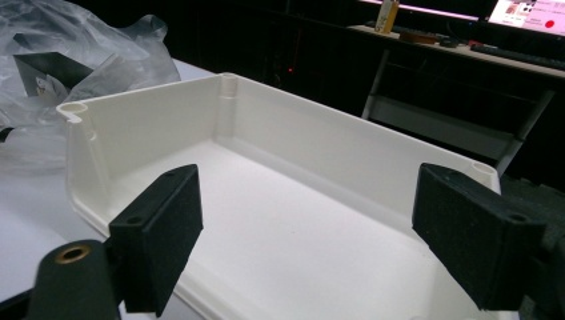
### Guess how far pixel 432,51 is from the lens.
122.4 centimeters

### Please tell me whether pixel 53,274 or pixel 431,52 is farther from the camera.
pixel 431,52

### Find the distance between pixel 443,203 and the camera.
8.3 centimeters

### Of pixel 189,98 and pixel 368,86, which has the smaller depth?
pixel 189,98

